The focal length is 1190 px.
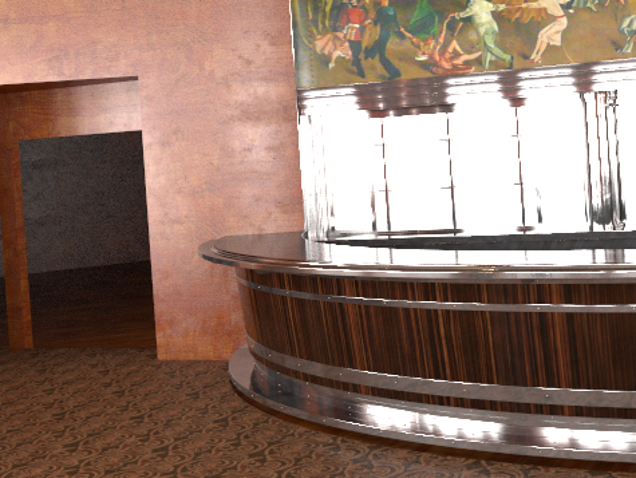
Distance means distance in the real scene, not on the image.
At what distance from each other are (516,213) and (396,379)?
2.93 meters

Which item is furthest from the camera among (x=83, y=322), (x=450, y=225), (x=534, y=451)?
(x=83, y=322)

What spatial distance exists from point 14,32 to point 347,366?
470 centimetres

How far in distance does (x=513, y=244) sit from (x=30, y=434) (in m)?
3.77

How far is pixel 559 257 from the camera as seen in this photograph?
247 inches

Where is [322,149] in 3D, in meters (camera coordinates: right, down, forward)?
(0.03, -0.76, 10.03)

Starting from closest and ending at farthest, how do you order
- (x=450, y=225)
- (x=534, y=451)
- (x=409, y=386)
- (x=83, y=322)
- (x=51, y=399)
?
1. (x=534, y=451)
2. (x=409, y=386)
3. (x=51, y=399)
4. (x=450, y=225)
5. (x=83, y=322)

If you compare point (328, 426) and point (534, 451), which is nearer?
point (534, 451)

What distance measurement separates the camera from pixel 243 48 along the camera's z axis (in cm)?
979

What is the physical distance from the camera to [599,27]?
8798 mm

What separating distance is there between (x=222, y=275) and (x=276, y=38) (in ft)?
6.65

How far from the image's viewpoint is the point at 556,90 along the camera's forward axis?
8954mm

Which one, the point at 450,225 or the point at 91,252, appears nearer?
the point at 450,225

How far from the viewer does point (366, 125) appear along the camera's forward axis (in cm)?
984

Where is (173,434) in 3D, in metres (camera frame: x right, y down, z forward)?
(-0.90, 1.21, 7.44)

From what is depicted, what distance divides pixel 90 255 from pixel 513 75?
13.3 metres

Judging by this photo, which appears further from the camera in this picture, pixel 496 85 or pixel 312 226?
pixel 312 226

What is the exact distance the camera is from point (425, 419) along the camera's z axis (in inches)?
269

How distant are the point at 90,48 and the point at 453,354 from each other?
4974mm

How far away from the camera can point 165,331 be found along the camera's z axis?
1025cm

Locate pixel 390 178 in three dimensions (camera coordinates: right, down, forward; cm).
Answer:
(60, -50, 981)

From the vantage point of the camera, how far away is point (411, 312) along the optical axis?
6709mm

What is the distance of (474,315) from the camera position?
6.44 meters
